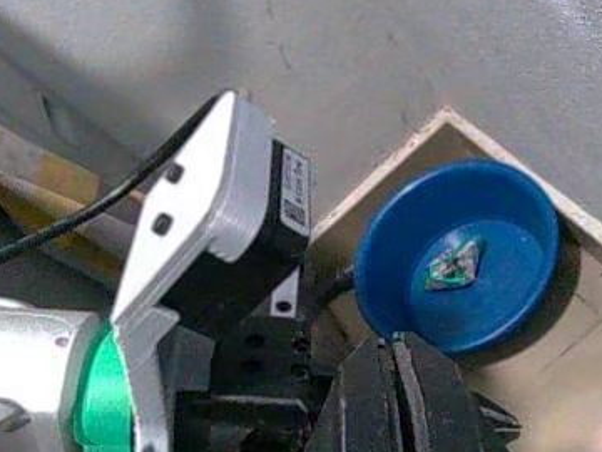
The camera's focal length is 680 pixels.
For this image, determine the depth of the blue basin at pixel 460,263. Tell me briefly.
About 901 mm from the camera.

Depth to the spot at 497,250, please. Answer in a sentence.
It's 907 mm away.

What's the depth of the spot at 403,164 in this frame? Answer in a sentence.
I'd estimate 984 mm.

